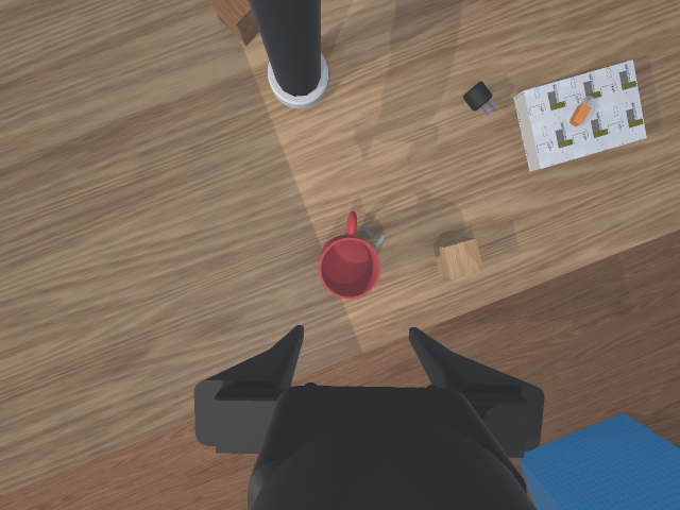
Depth reading at the bolt at (373, 235), in m? Round it. Digits only.
=> 0.51
Need depth of the book at (599, 124) from the camera. Report lengths in m. Round it. Digits only.
=> 0.49
Find the distance between the plug at (479, 98) and the camera. Report lengths in m. Round it. Digits only.
=> 0.48
Is the distance from the camera to the surface at (575, 300) greater than the distance to the mug at (349, 264)? Return a boolean.
=> true
What depth would a depth sensor at the camera report for the block at (237, 18), in m? Round it. Digits only.
=> 0.43
Checking: how far is the surface at (515, 306) from my camera right now, in m? Round it. Digits only.
=> 1.43
Report the depth value at the surface at (306, 271). Report lengths in m. Round it. Digits only.
=> 0.52
